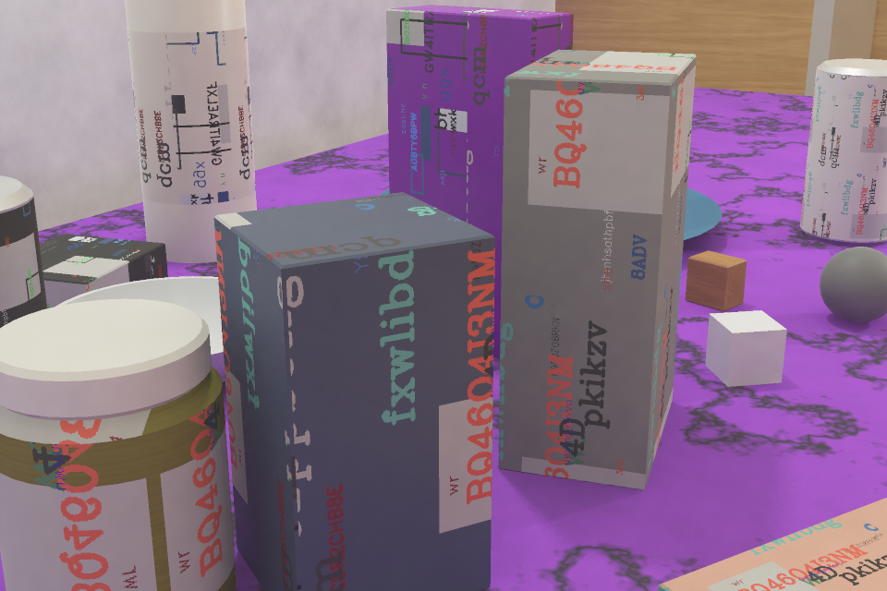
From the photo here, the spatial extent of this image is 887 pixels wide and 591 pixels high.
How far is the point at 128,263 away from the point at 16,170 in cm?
26.4

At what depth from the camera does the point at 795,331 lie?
2.037ft

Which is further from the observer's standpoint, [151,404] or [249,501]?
[249,501]

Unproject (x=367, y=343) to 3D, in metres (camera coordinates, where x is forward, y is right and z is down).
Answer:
(0.333, -0.023, 0.014)

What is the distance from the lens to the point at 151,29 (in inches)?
27.44

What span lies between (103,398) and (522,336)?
0.18 m

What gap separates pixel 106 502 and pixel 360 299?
9.3cm

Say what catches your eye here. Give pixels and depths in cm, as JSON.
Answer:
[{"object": "can", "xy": [847, 155], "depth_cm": 75.8}, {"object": "block", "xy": [746, 348], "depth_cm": 54.2}]

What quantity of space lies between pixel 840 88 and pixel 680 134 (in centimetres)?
35.6

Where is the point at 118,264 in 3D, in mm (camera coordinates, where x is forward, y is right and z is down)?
(645, -188, -18)

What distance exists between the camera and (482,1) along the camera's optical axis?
1.41 meters

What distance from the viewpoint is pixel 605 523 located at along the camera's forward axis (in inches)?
16.74

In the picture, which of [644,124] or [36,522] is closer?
[36,522]

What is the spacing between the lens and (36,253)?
0.48 metres

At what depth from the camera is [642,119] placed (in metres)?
0.40

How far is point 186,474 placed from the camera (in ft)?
1.09

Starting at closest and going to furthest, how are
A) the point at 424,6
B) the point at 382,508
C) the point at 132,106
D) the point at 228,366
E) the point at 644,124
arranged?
the point at 382,508
the point at 228,366
the point at 644,124
the point at 424,6
the point at 132,106

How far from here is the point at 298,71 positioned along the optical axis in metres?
1.13
